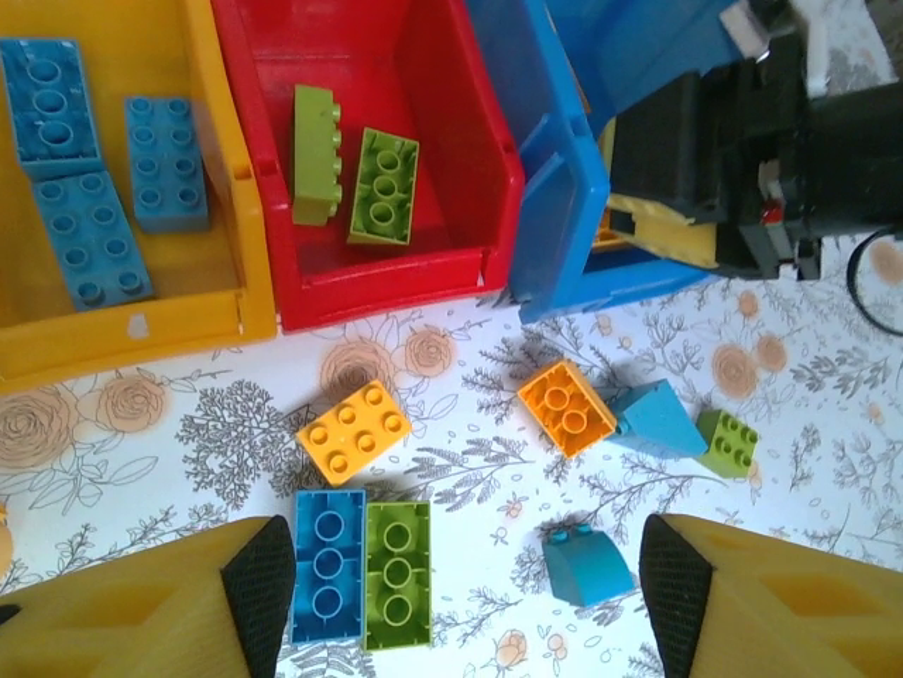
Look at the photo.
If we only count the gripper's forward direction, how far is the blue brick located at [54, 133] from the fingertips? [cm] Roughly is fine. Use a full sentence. To be level with the blue brick located at [54, 133], the gripper must still advance 19 centimeters.
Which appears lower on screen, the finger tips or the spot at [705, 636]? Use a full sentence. In the picture, the spot at [705, 636] appears lower than the finger tips.
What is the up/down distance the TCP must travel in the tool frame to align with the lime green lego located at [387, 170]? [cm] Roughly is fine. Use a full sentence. In the gripper's own frame, the lime green lego located at [387, 170]'s up/down displacement from the approach line is 2 centimeters up.
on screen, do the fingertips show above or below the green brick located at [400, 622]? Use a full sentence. In the 2D image, the fingertips are above the green brick located at [400, 622].
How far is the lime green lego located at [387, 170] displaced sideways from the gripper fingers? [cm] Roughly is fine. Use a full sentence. The lateral move that lines the hand up with the lime green lego located at [387, 170] is 4 centimeters left.
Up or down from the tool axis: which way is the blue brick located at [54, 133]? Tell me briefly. Move the gripper up.
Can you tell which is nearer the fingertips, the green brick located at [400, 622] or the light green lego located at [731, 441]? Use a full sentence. Of the green brick located at [400, 622] and the light green lego located at [731, 441], the one with less distance to the fingertips is the green brick.
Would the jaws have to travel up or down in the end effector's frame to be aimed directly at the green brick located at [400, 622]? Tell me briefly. Move down.
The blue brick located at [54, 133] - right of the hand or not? no
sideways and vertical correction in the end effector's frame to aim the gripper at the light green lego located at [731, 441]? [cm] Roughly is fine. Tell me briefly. Go 17 centimeters right and 13 centimeters down.
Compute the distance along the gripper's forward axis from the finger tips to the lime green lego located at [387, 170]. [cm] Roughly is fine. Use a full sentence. The lime green lego located at [387, 170] lies ahead of the gripper tips, along the gripper axis, by 25 centimeters.
